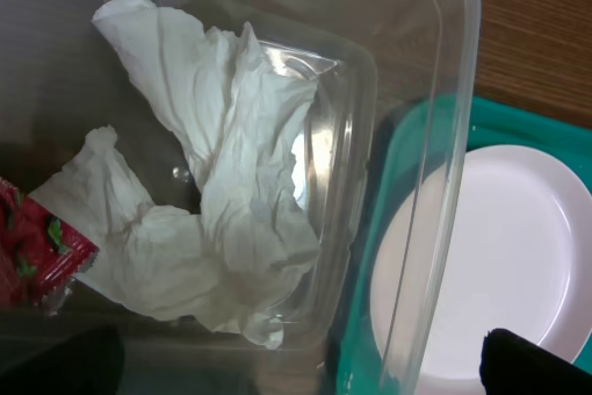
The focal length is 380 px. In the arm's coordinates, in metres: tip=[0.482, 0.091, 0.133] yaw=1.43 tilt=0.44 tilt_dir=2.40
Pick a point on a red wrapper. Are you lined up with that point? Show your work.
Red wrapper: pixel (22, 251)
Spot straight below the gripper: (249, 254)
Gap right in the image ≈ -0.101 m
Gap up in the image ≈ 0.007 m
Image right, in the arm's axes = (cos(yaw), sin(yaw)) = (cos(1.43), sin(1.43)) = (0.140, 0.990)
Image up, in the arm's axes = (-sin(yaw), cos(yaw)) = (-0.990, 0.140)
Move = gap right × image right + gap up × image up = -0.101 × (0.140, 0.990) + 0.007 × (-0.990, 0.140) = (-0.021, -0.099) m
New position = tip + move = (0.482, 0.091) + (-0.021, -0.099) = (0.461, -0.008) m
Distance to move = √((-0.021)² + (-0.099)²) = 0.101 m
Lined up (within 0.02 m)? 0.101 ≥ 0.02, so no
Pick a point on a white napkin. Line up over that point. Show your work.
White napkin: pixel (214, 265)
Spot straight below the gripper: (249, 254)
Gap right in the image ≈ -0.018 m
Gap up in the image ≈ -0.006 m
Image right, in the arm's axes = (cos(yaw), sin(yaw)) = (cos(1.43), sin(1.43)) = (0.140, 0.990)
Image up, in the arm's axes = (-sin(yaw), cos(yaw)) = (-0.990, 0.140)
Move = gap right × image right + gap up × image up = -0.018 × (0.140, 0.990) + (-0.006) × (-0.990, 0.140) = (0.003, -0.019) m
New position = tip + move = (0.482, 0.091) + (0.003, -0.019) = (0.485, 0.072) m
Distance to move = √(0.003² + (-0.019)²) = 0.019 m
Lined up before moving (within 0.02 m)? 0.019 < 0.02, so yes
